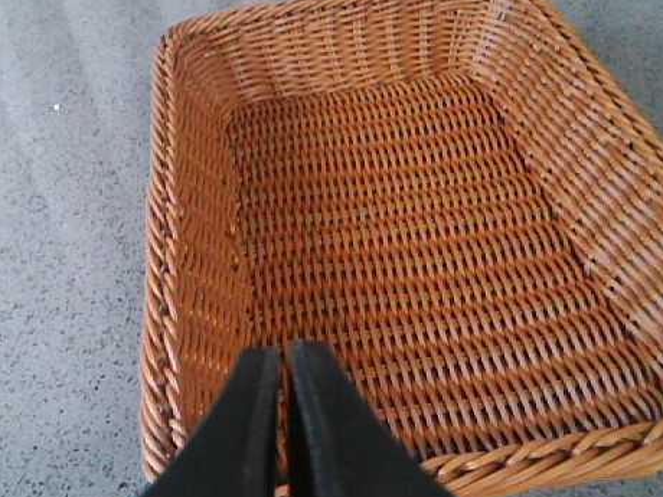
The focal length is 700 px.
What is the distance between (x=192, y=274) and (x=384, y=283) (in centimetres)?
9.7

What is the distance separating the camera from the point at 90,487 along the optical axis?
0.989 feet

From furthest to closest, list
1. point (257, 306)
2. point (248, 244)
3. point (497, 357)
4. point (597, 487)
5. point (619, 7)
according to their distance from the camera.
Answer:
point (619, 7) > point (248, 244) > point (257, 306) > point (497, 357) > point (597, 487)

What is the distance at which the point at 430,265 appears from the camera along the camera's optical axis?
35.9 cm

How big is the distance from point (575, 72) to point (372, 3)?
0.455 ft

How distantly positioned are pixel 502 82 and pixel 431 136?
0.196 feet

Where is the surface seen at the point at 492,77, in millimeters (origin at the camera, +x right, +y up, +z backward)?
(102, 109, -451)

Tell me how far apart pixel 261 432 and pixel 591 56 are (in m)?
0.355

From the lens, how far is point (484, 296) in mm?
344

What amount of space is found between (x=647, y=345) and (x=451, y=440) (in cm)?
9.5

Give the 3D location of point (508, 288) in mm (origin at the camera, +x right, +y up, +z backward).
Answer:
(84, -19, -345)

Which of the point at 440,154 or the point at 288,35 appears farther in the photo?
the point at 288,35

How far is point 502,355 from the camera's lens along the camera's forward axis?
32.0cm

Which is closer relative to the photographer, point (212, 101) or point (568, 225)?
point (568, 225)

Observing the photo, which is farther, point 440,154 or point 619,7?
point 619,7

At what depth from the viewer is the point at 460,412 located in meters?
0.302

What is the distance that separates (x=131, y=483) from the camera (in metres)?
0.301

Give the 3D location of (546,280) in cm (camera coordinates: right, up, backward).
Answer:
(10.3, -1.5, -34.8)

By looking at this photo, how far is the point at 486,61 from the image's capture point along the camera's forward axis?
0.455 meters

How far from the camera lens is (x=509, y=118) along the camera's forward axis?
42.7 cm

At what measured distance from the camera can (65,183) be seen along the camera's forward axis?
1.437 feet

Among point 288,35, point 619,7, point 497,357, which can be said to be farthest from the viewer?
point 619,7

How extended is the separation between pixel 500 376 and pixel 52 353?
0.214 meters
